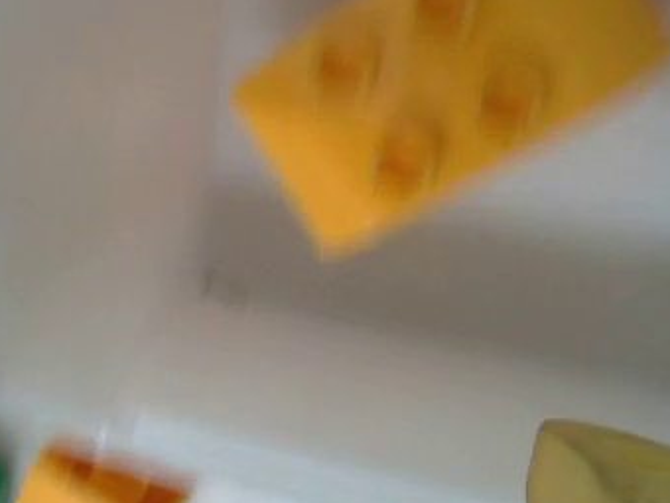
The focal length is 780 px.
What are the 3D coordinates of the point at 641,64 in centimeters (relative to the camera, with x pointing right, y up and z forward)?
(4.1, 2.6, 11.0)

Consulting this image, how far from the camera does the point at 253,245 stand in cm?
16.7

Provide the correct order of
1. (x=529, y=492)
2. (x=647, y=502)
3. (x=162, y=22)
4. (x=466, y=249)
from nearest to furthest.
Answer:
(x=647, y=502) → (x=529, y=492) → (x=162, y=22) → (x=466, y=249)

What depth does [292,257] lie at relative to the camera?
16.6 cm

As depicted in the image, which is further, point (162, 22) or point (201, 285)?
point (201, 285)

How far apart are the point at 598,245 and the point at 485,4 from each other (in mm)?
63

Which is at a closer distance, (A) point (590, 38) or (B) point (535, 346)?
(A) point (590, 38)

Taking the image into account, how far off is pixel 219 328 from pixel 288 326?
15 millimetres

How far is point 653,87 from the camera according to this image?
0.142 m

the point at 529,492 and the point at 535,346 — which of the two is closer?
the point at 529,492

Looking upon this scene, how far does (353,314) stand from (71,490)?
0.230ft

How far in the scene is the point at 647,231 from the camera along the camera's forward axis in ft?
0.494

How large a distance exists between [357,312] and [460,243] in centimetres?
2.6

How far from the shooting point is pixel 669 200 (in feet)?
0.485

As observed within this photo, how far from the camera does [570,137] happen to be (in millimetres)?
147

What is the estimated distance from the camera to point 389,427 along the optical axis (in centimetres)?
15.3

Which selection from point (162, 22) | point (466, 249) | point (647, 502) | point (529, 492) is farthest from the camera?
point (466, 249)

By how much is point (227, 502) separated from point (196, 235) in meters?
0.069

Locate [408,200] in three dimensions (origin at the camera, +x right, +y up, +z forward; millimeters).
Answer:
(11, 8, 117)

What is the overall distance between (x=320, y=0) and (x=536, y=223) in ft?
0.195

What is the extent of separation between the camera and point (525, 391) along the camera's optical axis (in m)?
0.165

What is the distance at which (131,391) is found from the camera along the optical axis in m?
0.148

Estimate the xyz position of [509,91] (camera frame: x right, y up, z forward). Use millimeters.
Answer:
(24, 22, 109)
